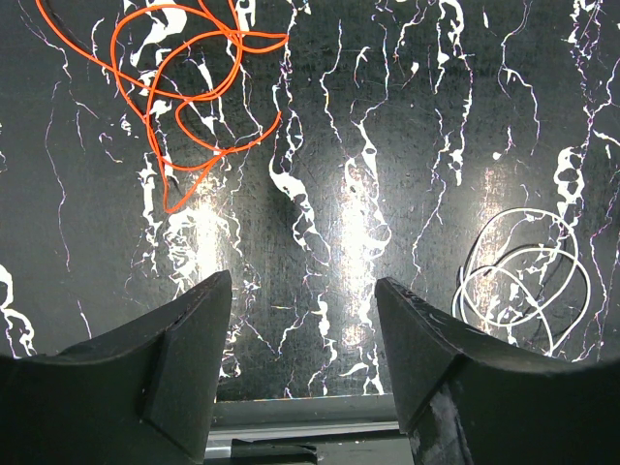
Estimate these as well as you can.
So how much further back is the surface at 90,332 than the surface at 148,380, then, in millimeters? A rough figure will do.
214 millimetres.

